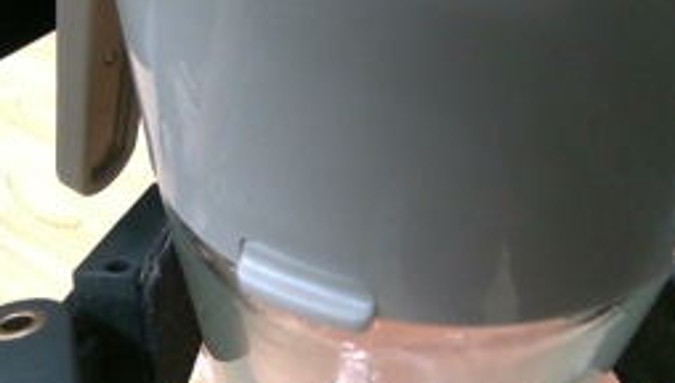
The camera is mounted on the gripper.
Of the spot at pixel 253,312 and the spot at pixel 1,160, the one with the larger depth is the spot at pixel 1,160.
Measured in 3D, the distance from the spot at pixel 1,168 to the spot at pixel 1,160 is 1.0 cm.
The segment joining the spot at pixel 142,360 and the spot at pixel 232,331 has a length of 1.3 cm.
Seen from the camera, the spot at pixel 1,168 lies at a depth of 45.2 cm.
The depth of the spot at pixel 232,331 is 7.3 cm.
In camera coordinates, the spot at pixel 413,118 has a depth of 4.3 cm.
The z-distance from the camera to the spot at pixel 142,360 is 7.5 cm.
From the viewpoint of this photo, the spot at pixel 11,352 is 6.2 cm away.
